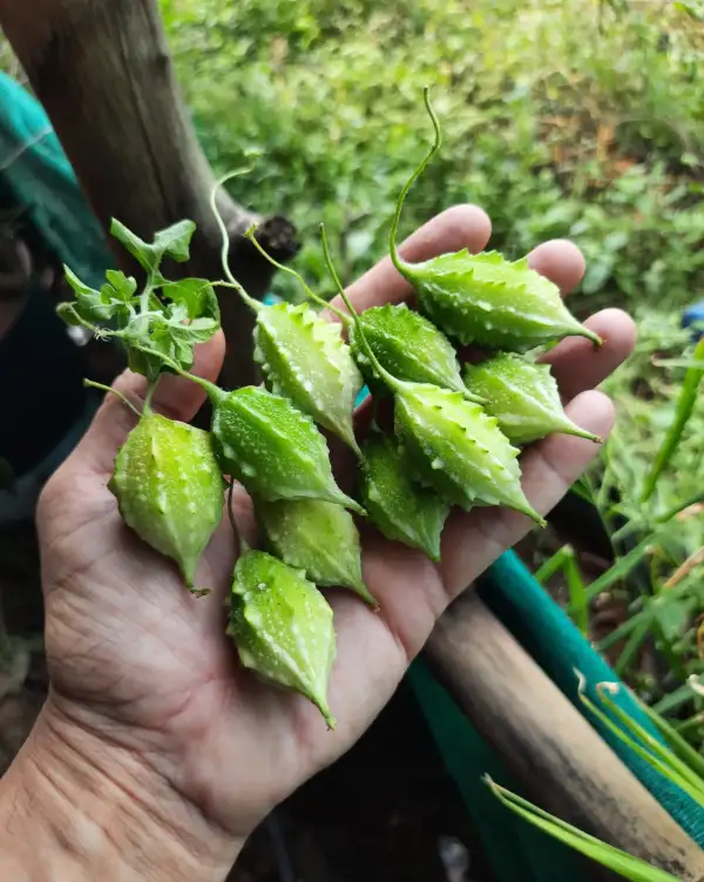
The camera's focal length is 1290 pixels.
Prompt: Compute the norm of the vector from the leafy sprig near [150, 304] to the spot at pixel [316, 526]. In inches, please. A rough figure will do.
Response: I'd say 3 in.

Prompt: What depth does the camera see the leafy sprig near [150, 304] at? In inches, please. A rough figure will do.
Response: It's about 13 in away.

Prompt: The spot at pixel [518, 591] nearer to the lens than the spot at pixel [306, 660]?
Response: No

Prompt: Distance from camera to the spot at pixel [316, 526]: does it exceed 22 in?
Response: No

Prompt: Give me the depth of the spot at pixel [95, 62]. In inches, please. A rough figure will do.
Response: Estimated at 13 in.

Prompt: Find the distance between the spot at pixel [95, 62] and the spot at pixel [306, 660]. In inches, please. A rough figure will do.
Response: About 6 in.

